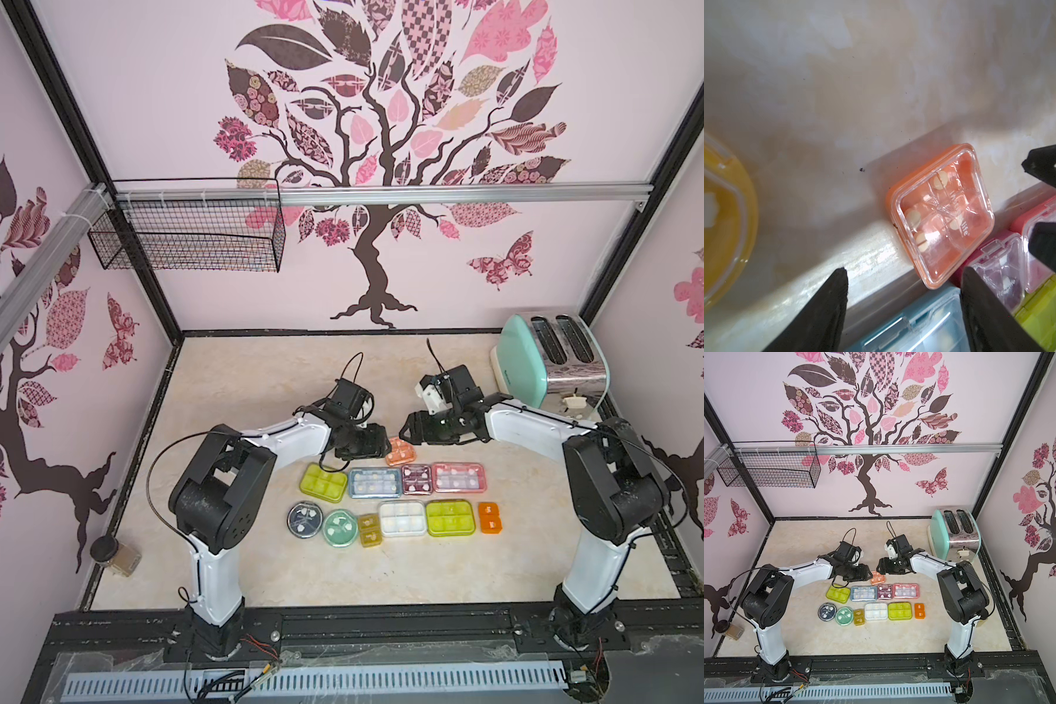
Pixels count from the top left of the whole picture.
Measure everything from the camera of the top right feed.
Which of the rectangular blue translucent pillbox near <923, 323> and the square maroon translucent pillbox near <1001, 268> is closer to the fingertips? Tell me briefly.

The closer one is the rectangular blue translucent pillbox.

